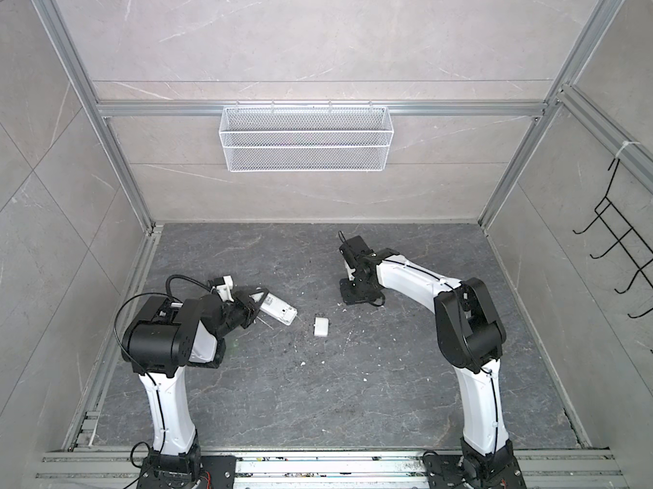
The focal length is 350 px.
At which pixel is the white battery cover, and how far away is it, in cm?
(320, 328), 97.0 cm
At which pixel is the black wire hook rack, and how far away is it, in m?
(629, 249), 0.737 m
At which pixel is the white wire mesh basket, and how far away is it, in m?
(290, 144), 0.955 m
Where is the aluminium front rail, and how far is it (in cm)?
(549, 475), 76.4 cm
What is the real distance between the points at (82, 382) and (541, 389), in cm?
115.7
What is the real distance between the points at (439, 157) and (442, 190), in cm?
13.3
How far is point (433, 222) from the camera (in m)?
1.25
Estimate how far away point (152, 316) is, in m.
0.58
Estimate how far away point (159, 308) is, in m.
0.60
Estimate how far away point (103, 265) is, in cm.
100.0
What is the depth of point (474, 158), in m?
1.08
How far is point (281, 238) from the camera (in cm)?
118.8
